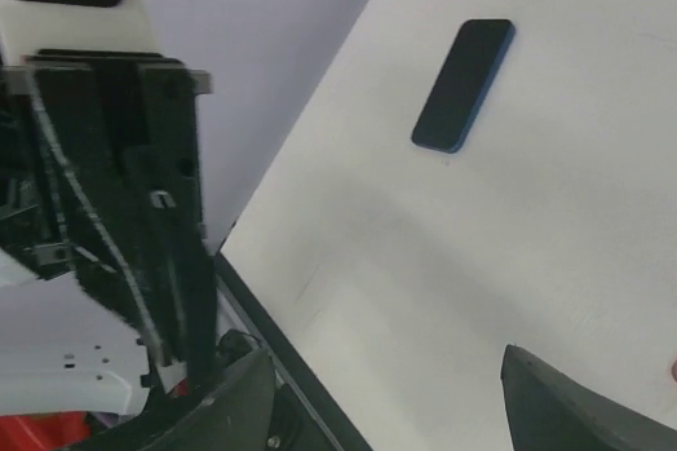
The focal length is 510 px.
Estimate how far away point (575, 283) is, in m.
0.408
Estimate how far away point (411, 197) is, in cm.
54.4
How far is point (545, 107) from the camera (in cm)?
46.7
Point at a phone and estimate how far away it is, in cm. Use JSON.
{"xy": [482, 40], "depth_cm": 52.3}
